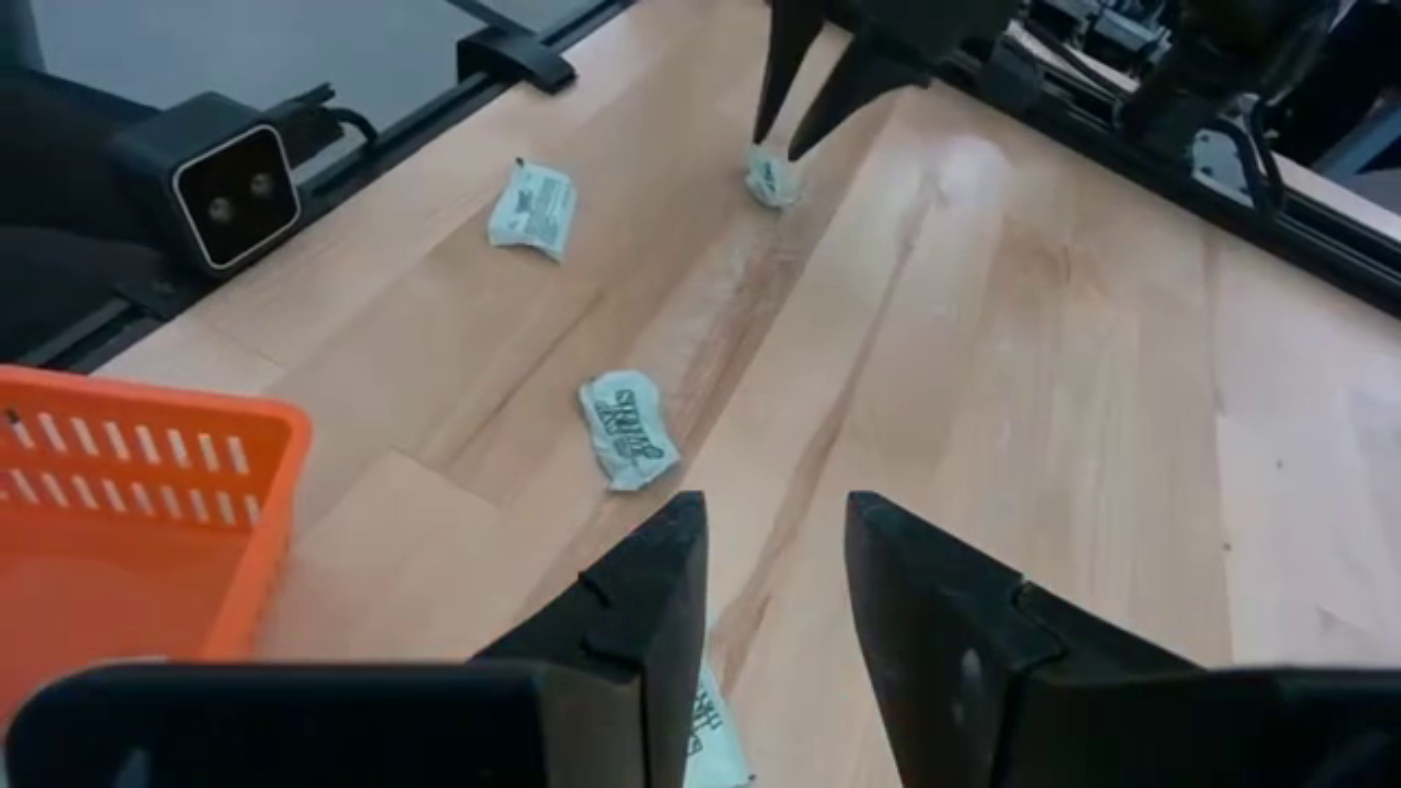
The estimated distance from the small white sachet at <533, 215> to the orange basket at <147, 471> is 17.9 cm.
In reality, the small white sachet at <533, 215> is 3.2 cm wide.
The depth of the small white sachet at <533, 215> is 31.7 cm.
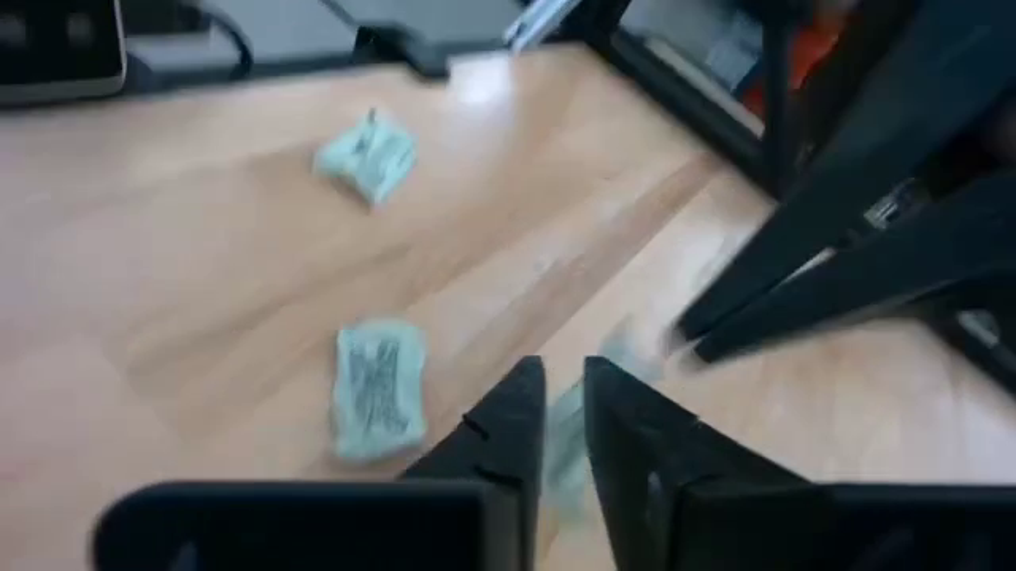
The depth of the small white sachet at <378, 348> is 17.4 cm.
